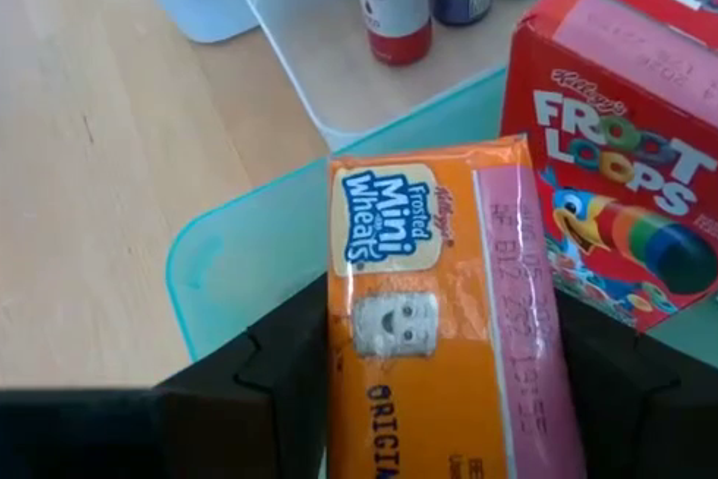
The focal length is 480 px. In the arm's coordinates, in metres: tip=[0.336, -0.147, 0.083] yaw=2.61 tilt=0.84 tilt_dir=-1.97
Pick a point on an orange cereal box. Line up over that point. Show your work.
Orange cereal box: pixel (452, 407)
Spot straight below the gripper: (432, 293)
Offset right in the image ≈ 0.004 m
Offset up in the image ≈ -0.026 m
Image right, in the arm's axes = (cos(yaw), sin(yaw)) = (cos(2.61), sin(2.61)) = (-0.862, 0.507)
Image up, in the arm's axes = (-sin(yaw), cos(yaw)) = (-0.507, -0.862)
Move = offset right × image right + offset up × image up = 0.004 × (-0.862, 0.507) + (-0.026) × (-0.507, -0.862) = (0.010, 0.024) m
New position = tip + move = (0.336, -0.147) + (0.010, 0.024) = (0.346, -0.123) m
Length of the move = √(0.010² + 0.024²) = 0.026 m
Lined up before the move (within 0.02 m)? 0.026 ≥ 0.02, so no
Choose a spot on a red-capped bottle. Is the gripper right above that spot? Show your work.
Red-capped bottle: pixel (409, 22)
Spot straight below the gripper: (432, 293)
Offset right in the image ≈ -0.009 m
Offset up in the image ≈ 0.157 m
Image right, in the arm's axes = (cos(yaw), sin(yaw)) = (cos(2.61), sin(2.61)) = (-0.862, 0.507)
Image up, in the arm's axes = (-sin(yaw), cos(yaw)) = (-0.507, -0.862)
Move = offset right × image right + offset up × image up = -0.009 × (-0.862, 0.507) + 0.157 × (-0.507, -0.862) = (-0.072, -0.140) m
New position = tip + move = (0.336, -0.147) + (-0.072, -0.140) = (0.264, -0.287) m
Length of the move = √((-0.072)² + (-0.140)²) = 0.157 m
Lined up (within 0.02 m)? 0.157 ≥ 0.02, so no
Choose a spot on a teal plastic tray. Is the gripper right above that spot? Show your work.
Teal plastic tray: pixel (246, 257)
Spot straight below the gripper: (432, 293)
Offset right in the image ≈ -0.066 m
Offset up in the image ≈ 0.030 m
Image right, in the arm's axes = (cos(yaw), sin(yaw)) = (cos(2.61), sin(2.61)) = (-0.862, 0.507)
Image up, in the arm's axes = (-sin(yaw), cos(yaw)) = (-0.507, -0.862)
Move = offset right × image right + offset up × image up = -0.066 × (-0.862, 0.507) + 0.030 × (-0.507, -0.862) = (0.042, -0.059) m
New position = tip + move = (0.336, -0.147) + (0.042, -0.059) = (0.378, -0.206) m
Length of the move = √(0.042² + (-0.059)²) = 0.072 m
Lined up (within 0.02 m)? 0.072 ≥ 0.02, so no
